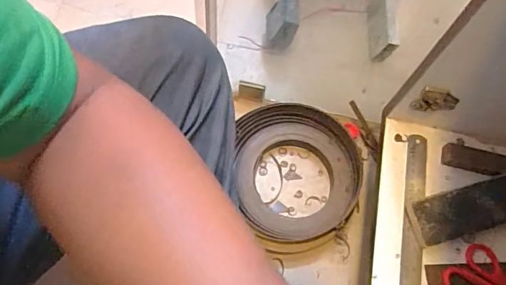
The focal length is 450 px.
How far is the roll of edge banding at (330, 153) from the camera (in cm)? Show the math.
Edge pixels: (299, 103), (299, 242)
True size: about 22.6 cm
Apparent size = 242 - 103 = 139 px
Depth = focal length * true size / apparent size = 450 * 22.6 / 139 = 73.2 cm
